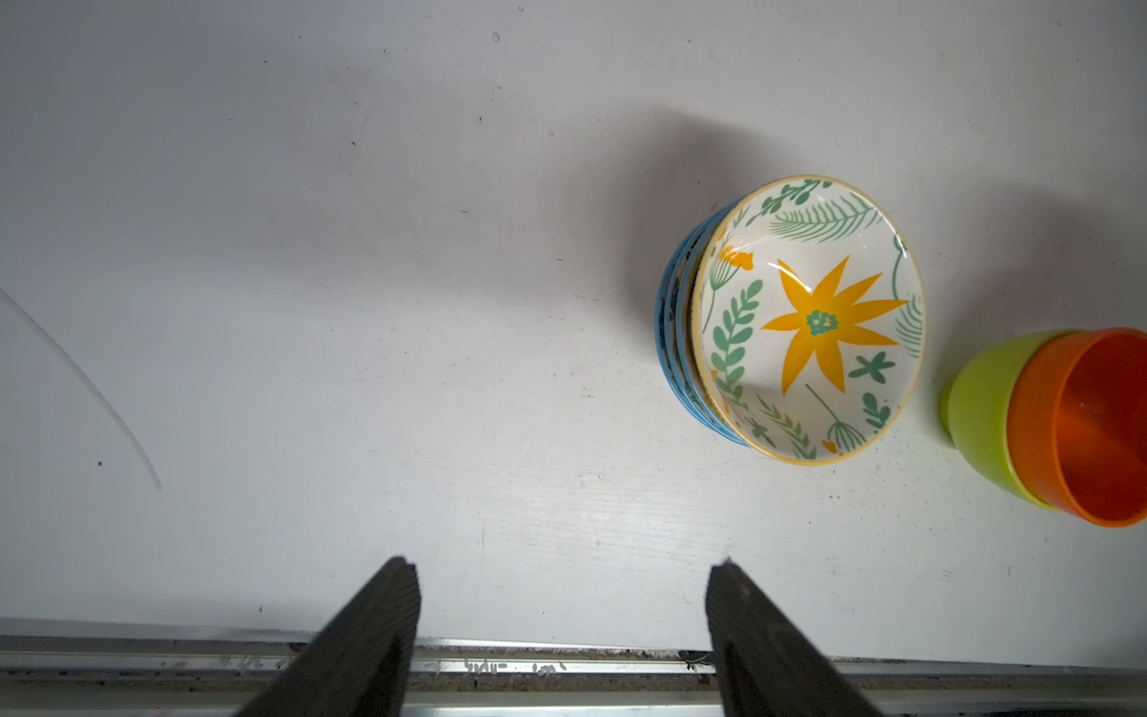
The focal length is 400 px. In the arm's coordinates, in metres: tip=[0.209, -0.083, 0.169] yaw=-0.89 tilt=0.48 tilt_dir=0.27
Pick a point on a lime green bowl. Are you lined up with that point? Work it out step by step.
Lime green bowl: at (977, 394)
Spot straight below the gripper: (515, 430)
Error right in the picture ≈ 0.303 m
Error up in the picture ≈ 0.017 m
Picture right, in the arm's axes = (cos(yaw), sin(yaw)) = (cos(-0.89), sin(-0.89)) = (0.629, -0.777)
Picture up, in the arm's axes = (-sin(yaw), cos(yaw)) = (0.777, 0.629)
Move = error right × picture right + error up × picture up = 0.303 × (0.629, -0.777) + 0.017 × (0.777, 0.629) = (0.204, -0.225) m
Target = tip + move = (0.209, -0.083) + (0.204, -0.225) = (0.413, -0.308) m
Length of the move = √(0.204² + (-0.225)²) = 0.304 m
Lined up (within 0.02 m)? 0.304 ≥ 0.02, so no
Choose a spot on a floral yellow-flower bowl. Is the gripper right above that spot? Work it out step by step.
Floral yellow-flower bowl: at (806, 312)
Spot straight below the gripper: (515, 430)
Error right in the picture ≈ 0.159 m
Error up in the picture ≈ 0.067 m
Picture right, in the arm's axes = (cos(yaw), sin(yaw)) = (cos(-0.89), sin(-0.89)) = (0.629, -0.777)
Picture up, in the arm's axes = (-sin(yaw), cos(yaw)) = (0.777, 0.629)
Move = error right × picture right + error up × picture up = 0.159 × (0.629, -0.777) + 0.067 × (0.777, 0.629) = (0.152, -0.081) m
Target = tip + move = (0.209, -0.083) + (0.152, -0.081) = (0.361, -0.164) m
Length of the move = √(0.152² + (-0.081)²) = 0.172 m
Lined up (within 0.02 m)? 0.172 ≥ 0.02, so no
